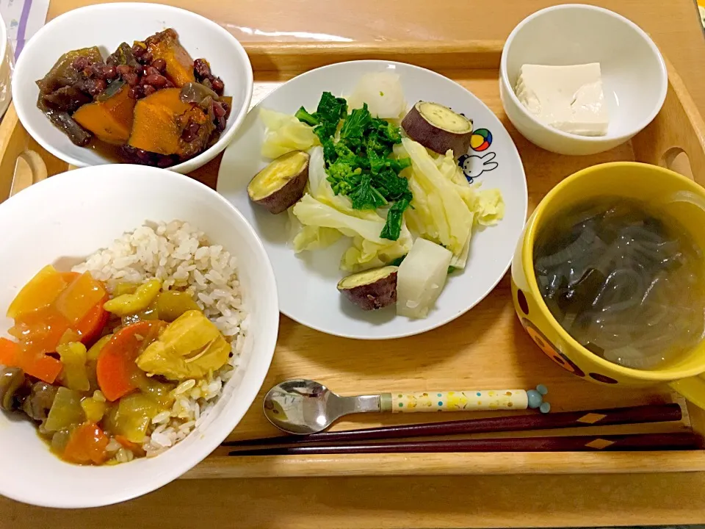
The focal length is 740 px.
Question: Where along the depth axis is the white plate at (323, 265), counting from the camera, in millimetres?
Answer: 396

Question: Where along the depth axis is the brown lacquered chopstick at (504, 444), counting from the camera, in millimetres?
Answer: 343

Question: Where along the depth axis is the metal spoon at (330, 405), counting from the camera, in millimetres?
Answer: 353

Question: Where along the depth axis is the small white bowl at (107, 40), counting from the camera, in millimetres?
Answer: 424

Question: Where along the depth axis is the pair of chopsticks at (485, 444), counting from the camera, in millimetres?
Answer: 343

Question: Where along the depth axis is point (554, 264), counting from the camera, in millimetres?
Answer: 336

